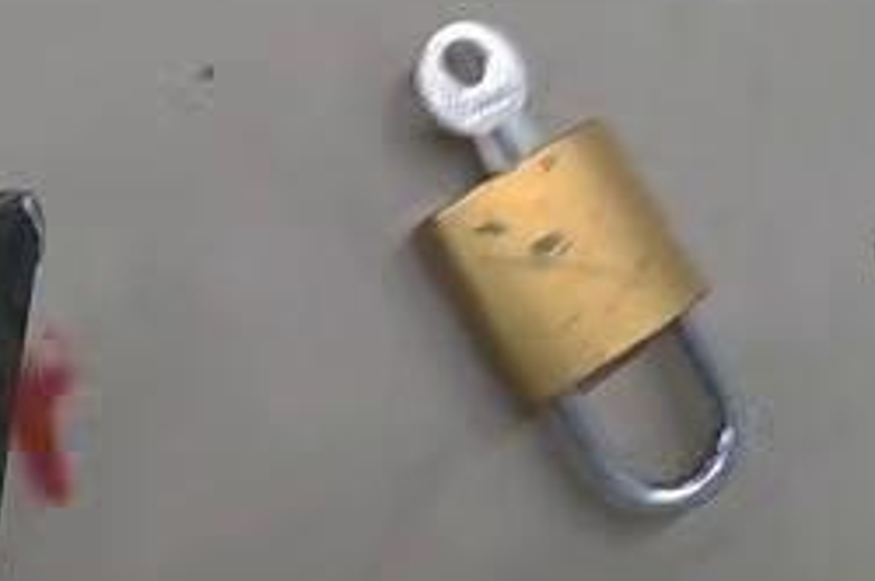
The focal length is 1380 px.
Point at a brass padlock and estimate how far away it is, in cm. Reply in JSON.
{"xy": [565, 260], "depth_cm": 14.3}
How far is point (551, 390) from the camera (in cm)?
14.1
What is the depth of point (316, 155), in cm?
14.7
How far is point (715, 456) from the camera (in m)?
0.144
